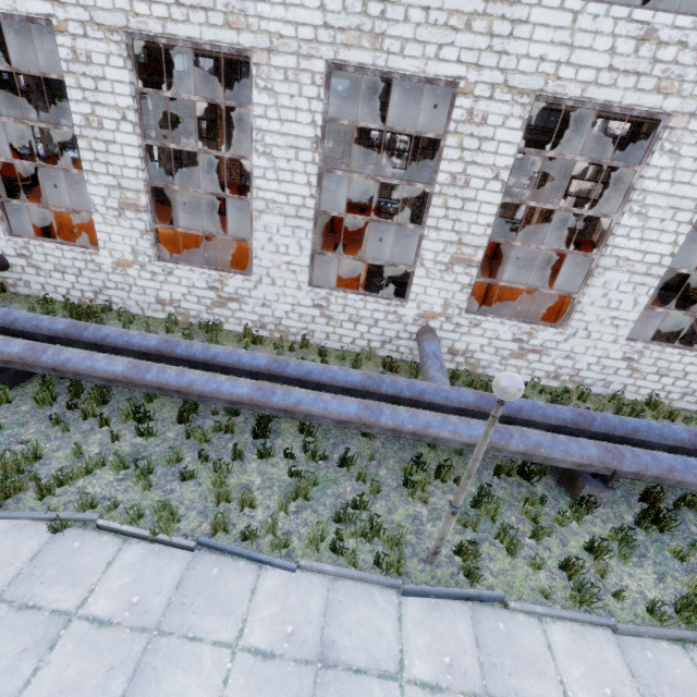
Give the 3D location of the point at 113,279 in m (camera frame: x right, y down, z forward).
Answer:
(-7.06, -2.08, 10.48)

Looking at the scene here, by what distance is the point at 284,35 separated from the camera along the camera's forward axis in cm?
735

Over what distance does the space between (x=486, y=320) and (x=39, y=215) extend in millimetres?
15826

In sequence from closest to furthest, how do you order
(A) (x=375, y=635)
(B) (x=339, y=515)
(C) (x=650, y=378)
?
(A) (x=375, y=635)
(B) (x=339, y=515)
(C) (x=650, y=378)

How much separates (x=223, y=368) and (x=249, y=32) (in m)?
7.15

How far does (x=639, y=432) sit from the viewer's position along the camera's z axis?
7.11 m

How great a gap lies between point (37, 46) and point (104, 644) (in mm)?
35308

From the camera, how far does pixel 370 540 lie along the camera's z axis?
17.8 ft

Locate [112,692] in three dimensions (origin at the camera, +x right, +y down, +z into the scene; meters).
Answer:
(-2.50, 3.65, 3.70)

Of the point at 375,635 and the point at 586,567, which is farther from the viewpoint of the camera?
the point at 586,567

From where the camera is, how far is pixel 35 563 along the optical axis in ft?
15.2

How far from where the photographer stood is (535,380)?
10.6 metres

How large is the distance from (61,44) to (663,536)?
52.7 feet

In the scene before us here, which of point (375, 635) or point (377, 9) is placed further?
point (377, 9)

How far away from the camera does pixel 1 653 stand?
3.82 metres

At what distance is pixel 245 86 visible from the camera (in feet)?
75.8

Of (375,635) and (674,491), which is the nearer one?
(375,635)

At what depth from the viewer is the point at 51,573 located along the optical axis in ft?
15.0

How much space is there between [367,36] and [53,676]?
1115 centimetres

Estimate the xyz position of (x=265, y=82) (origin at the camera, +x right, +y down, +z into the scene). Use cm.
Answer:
(-186, -594, 777)

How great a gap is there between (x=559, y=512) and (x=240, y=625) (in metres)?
5.50

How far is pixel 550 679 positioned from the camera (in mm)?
4316

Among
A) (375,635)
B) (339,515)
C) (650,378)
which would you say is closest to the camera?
(375,635)
